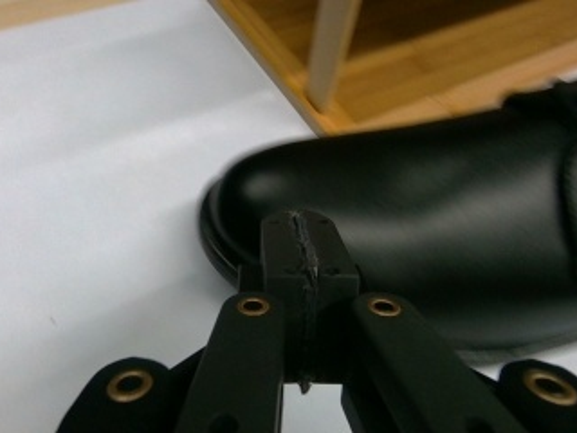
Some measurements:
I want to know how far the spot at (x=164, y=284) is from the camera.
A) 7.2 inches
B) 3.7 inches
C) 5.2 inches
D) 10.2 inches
A) 7.2 inches
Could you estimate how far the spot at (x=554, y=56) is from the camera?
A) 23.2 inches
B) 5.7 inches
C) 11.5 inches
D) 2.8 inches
C) 11.5 inches
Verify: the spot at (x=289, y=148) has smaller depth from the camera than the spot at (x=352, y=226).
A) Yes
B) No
B) No
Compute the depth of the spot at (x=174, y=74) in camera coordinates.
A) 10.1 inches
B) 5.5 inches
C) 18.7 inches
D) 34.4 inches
A) 10.1 inches
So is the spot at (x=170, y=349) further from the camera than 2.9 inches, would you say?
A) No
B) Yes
B) Yes
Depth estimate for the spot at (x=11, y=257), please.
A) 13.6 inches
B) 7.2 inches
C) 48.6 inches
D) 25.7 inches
B) 7.2 inches
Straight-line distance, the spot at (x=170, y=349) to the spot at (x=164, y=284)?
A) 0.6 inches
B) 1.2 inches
B) 1.2 inches
